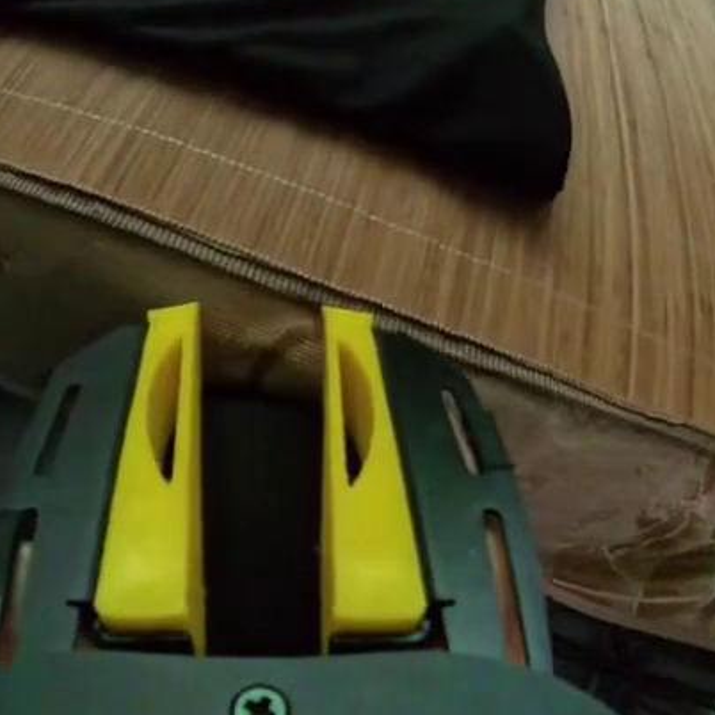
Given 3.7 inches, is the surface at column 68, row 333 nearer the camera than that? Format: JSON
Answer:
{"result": false}
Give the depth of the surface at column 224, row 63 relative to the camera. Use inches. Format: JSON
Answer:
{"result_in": 8.5}
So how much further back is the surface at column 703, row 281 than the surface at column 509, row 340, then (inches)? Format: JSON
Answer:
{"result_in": 1.9}
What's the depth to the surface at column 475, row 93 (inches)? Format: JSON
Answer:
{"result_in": 9.7}
